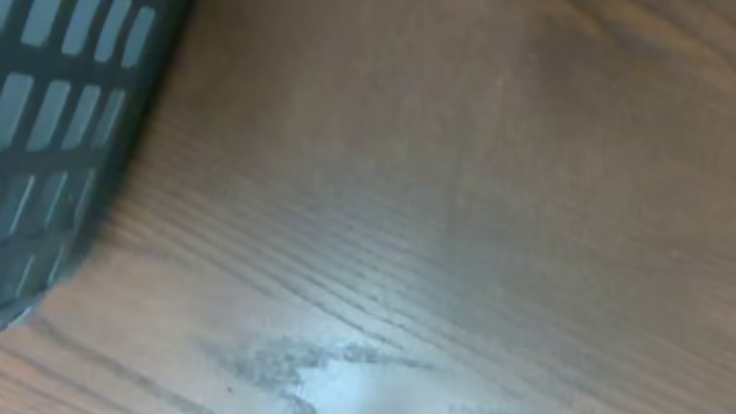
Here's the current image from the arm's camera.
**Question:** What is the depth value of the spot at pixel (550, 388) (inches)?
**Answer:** 12.8 in

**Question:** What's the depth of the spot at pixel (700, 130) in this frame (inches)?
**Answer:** 12.0 in

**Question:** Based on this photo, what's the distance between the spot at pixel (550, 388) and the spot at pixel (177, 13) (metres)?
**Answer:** 0.253 m

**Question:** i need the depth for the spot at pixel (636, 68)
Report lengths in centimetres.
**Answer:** 31.0 cm

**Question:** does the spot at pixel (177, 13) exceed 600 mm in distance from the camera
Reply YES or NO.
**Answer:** NO

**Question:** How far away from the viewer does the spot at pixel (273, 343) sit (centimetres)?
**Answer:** 34.9 cm

